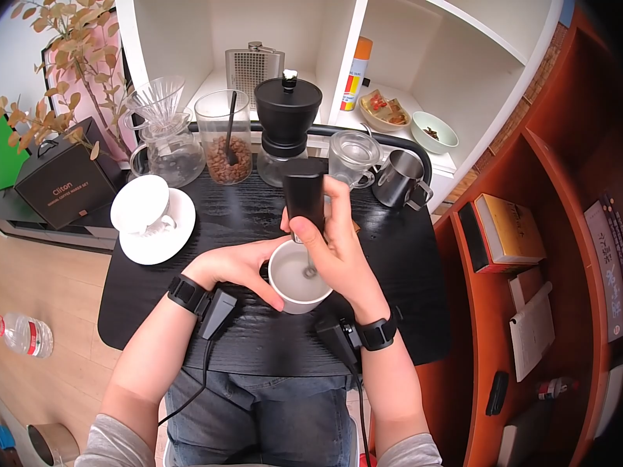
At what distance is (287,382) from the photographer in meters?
0.384

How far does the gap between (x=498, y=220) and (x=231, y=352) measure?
0.614 meters

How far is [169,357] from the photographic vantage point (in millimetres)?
222

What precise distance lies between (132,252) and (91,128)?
0.605 m

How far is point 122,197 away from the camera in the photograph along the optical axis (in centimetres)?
27.3

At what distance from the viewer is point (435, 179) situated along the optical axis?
21.64 inches

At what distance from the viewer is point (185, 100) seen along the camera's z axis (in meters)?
0.462

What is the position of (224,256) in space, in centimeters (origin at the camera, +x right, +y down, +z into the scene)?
(-10.3, 2.8, 27.2)

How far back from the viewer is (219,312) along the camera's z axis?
26.6 cm

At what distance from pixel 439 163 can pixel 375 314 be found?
45.4cm

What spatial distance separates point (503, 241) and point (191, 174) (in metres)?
0.682

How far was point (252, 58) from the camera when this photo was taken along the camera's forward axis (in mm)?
372

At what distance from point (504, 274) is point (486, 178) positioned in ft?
0.895

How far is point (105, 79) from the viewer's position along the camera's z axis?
36.9 cm

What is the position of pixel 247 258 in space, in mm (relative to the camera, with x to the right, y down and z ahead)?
(-76, 29, 277)

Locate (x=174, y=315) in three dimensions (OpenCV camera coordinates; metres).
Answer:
(-0.161, 0.097, 0.238)

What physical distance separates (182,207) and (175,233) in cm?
4.9

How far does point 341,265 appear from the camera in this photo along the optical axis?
0.222 meters
